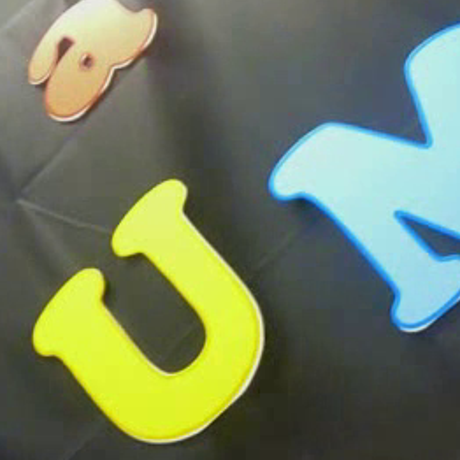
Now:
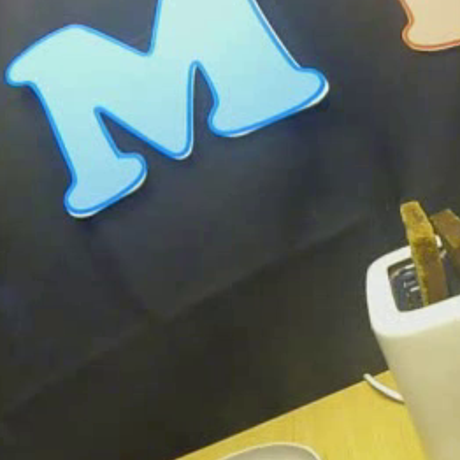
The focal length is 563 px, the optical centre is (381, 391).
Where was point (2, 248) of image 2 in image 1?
[326, 377]
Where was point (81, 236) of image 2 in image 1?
[416, 350]
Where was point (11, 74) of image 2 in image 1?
[275, 188]
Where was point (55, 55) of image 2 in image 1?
[320, 160]
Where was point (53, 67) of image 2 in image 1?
[324, 174]
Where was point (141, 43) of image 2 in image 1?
[414, 133]
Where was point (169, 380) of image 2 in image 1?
out of view
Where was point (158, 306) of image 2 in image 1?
out of view
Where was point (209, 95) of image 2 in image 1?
out of view
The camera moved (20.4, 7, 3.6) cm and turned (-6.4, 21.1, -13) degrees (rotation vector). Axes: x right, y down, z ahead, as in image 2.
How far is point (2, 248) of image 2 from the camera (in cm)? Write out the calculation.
Match in image 1: (326, 377)
Lens distortion: too large to triangulate
Depth ≈ 59.7 cm
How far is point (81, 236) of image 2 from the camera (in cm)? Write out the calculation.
Match in image 1: (416, 350)
Lens distortion: too large to triangulate
Depth ≈ 61.7 cm
